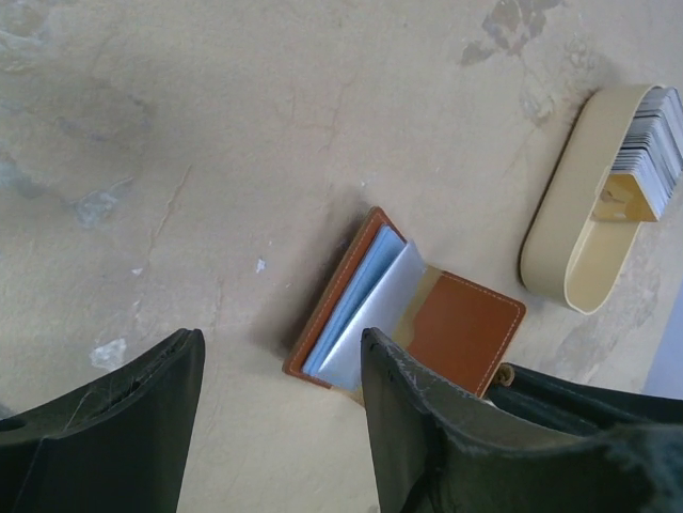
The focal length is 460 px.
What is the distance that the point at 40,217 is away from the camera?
6.71 inches

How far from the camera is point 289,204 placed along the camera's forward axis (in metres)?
0.242

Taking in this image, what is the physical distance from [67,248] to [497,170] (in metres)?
0.289

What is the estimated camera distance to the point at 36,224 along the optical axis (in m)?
0.170

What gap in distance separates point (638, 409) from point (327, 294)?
0.572 ft

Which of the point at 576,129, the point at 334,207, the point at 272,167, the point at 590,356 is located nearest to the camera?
the point at 272,167

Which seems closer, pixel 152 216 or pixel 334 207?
pixel 152 216

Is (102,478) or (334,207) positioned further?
(334,207)

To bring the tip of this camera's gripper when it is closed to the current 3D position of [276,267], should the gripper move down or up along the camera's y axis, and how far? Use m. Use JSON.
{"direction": "up", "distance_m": 0.020}

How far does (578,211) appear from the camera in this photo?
0.364 metres

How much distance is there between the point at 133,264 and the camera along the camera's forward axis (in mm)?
198

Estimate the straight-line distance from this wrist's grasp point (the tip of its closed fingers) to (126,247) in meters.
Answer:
0.094

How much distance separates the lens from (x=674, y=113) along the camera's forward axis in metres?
0.369

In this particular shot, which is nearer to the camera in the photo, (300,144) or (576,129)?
(300,144)

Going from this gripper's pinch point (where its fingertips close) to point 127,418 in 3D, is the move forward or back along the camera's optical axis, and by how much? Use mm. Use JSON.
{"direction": "back", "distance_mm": 68}

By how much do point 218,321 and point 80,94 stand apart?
0.121 m

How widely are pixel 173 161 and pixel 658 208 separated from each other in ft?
1.286

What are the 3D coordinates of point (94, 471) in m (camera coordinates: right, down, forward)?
(-0.038, 0.033, 0.066)

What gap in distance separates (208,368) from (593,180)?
1.026 feet

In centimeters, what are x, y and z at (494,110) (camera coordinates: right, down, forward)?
(10.5, -10.1, 32.7)

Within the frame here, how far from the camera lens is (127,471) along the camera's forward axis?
0.261ft

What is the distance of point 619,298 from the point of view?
563 mm

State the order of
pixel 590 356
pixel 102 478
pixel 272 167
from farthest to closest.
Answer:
pixel 590 356
pixel 272 167
pixel 102 478

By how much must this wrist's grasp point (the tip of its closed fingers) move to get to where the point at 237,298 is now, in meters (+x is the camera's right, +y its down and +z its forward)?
(-0.035, -0.004, 0.090)

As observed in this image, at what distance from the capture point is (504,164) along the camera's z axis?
0.351 metres

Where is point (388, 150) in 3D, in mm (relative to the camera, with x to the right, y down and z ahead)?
(27, -63, 276)

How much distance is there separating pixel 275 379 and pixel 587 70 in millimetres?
347
